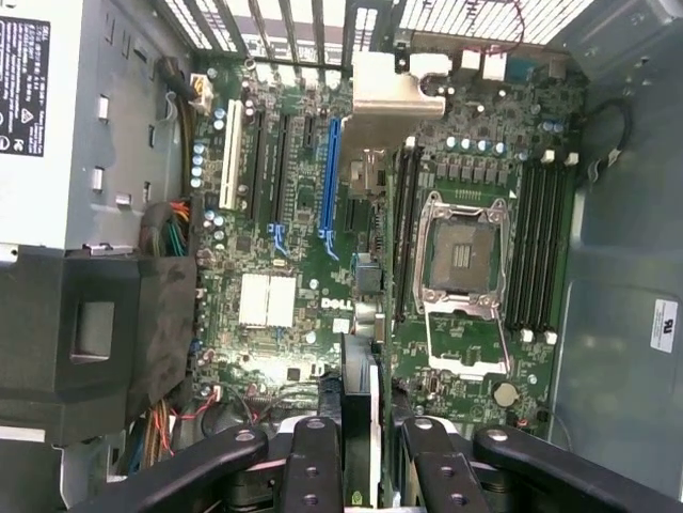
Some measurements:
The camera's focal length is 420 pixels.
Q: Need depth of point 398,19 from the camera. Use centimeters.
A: Approx. 29.7 centimeters.
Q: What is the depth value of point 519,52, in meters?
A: Approx. 0.323 meters.
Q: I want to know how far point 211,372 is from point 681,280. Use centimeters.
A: Approx. 33.6 centimeters.
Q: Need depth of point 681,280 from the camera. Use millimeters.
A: Approx. 239 millimeters.
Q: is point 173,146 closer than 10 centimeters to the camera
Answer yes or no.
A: No.
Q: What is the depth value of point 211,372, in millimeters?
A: Approx. 354 millimeters.
